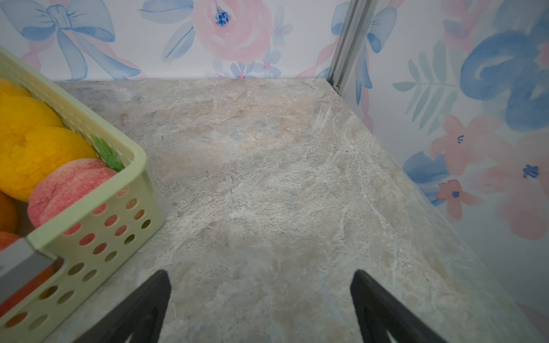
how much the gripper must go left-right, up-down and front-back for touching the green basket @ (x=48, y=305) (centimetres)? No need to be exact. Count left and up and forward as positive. 13, -4, 1
